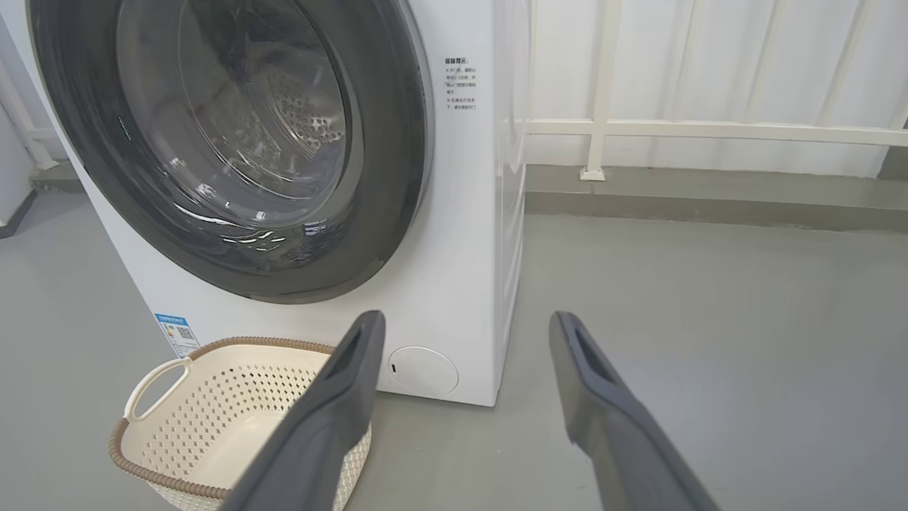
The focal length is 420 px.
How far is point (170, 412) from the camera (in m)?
0.532
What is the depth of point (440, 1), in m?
0.347
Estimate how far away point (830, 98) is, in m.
0.962
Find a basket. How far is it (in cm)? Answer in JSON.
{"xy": [187, 446], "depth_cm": 55.2}
